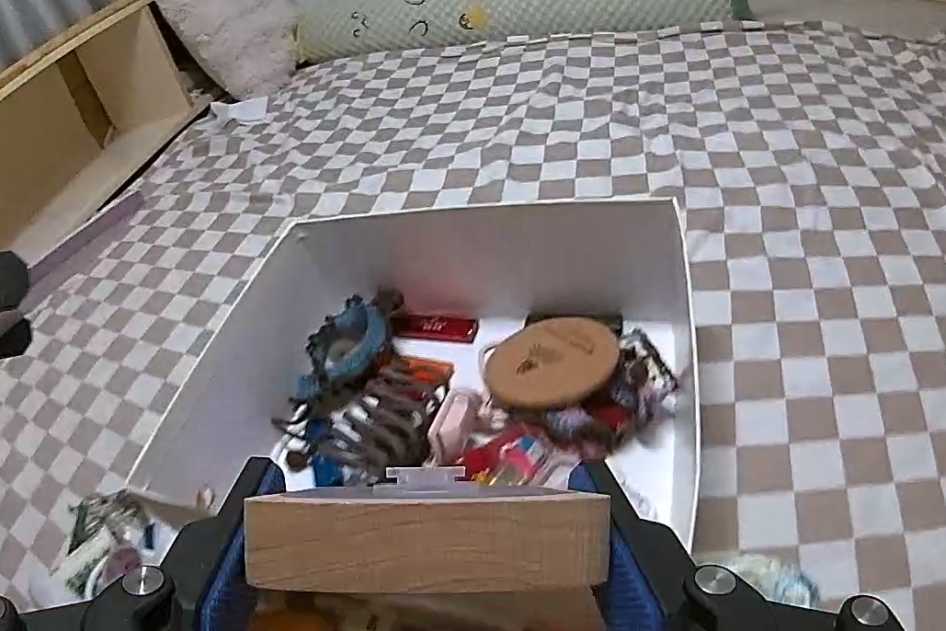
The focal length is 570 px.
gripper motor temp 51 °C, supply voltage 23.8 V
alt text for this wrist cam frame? A gripper holds a wooden-faced object in front of an open white box of assorted small items.
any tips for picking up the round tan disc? Grip it gently by opposite edges and lift slowly, since it's resting on a pile of loose items that could shift.
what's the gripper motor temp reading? The gripper motor temp reads 51 °C.
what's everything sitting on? A checkered cloth, possibly bedding
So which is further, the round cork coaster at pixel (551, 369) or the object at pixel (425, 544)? As for the round cork coaster at pixel (551, 369) and the object at pixel (425, 544), the farther away is the round cork coaster.
